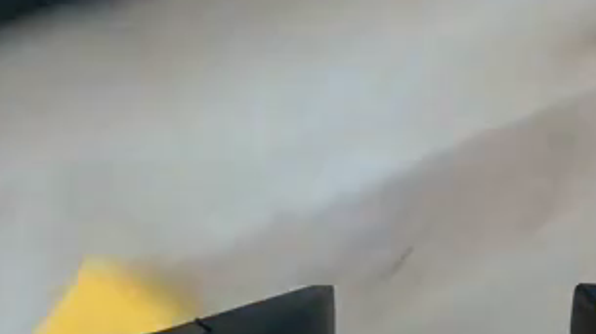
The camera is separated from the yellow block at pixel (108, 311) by 19.5 centimetres.
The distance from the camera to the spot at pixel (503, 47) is 22.6 centimetres.
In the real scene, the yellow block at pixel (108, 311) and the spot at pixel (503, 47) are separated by 15.9 centimetres, point to point.
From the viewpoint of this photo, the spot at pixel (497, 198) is 21.5 centimetres away.
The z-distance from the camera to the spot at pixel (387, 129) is 22.3 centimetres.
